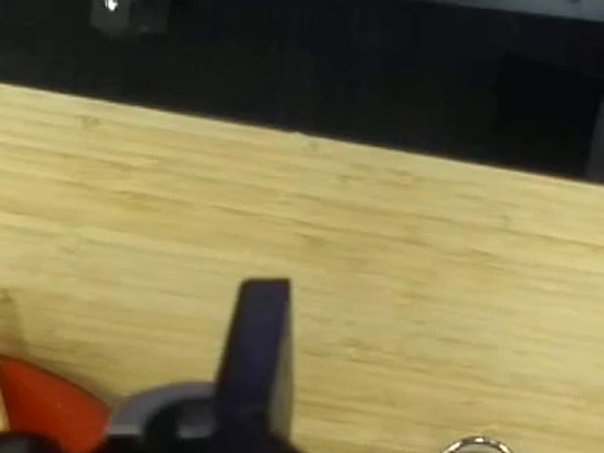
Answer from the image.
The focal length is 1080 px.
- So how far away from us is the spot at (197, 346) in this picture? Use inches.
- Somewhere near 21.8 in.
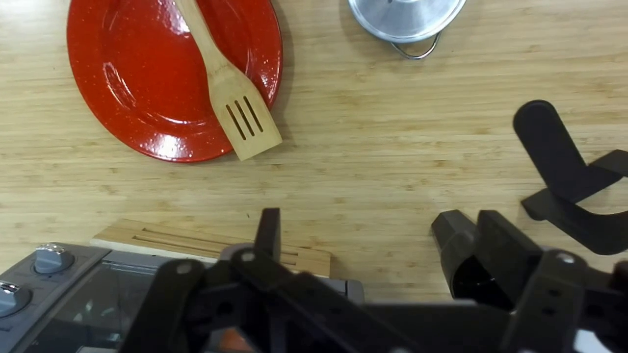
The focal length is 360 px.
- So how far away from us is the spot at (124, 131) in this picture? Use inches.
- Somewhere near 18.0 in.
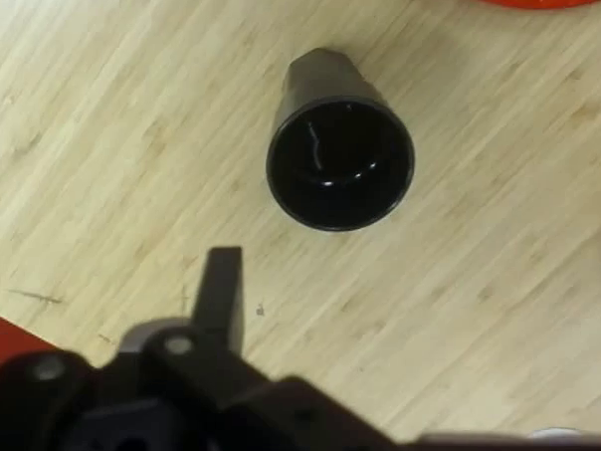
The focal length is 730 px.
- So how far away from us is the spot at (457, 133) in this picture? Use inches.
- Somewhere near 20.0 in.
